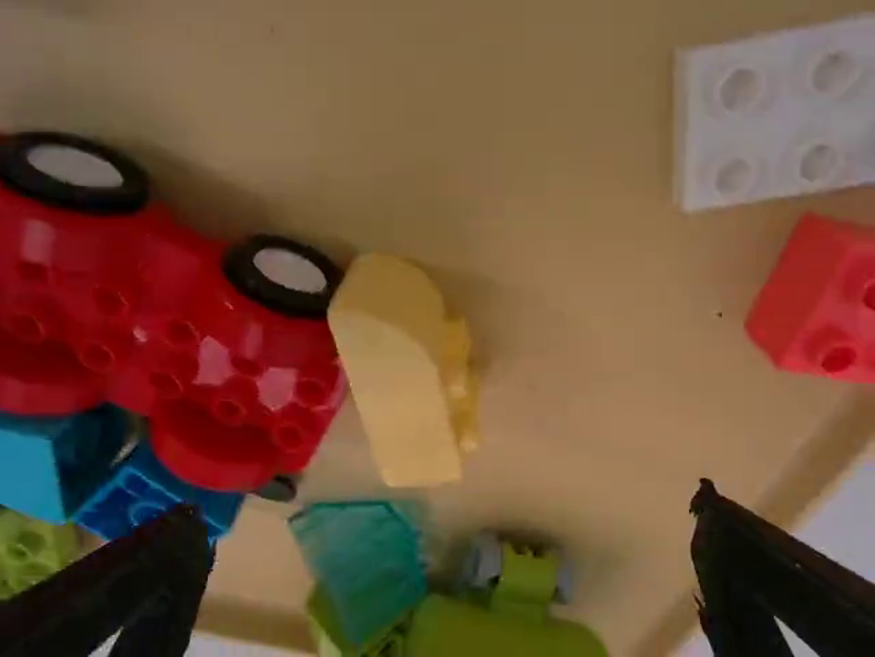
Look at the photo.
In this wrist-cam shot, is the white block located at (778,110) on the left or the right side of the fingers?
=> Right.
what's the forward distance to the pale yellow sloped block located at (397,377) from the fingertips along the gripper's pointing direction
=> About 2.9 centimetres.
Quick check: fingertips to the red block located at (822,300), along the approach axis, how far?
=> About 3.8 centimetres.
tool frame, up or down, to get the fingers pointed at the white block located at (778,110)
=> Up.
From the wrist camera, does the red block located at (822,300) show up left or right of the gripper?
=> Right.
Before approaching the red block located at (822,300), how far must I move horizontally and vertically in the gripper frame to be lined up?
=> Right 8.1 centimetres, up 2.8 centimetres.
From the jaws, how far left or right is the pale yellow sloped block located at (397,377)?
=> Left 1.2 centimetres.
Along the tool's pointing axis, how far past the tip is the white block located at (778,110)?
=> About 4.7 centimetres.
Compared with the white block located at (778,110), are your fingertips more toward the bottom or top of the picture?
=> Bottom.
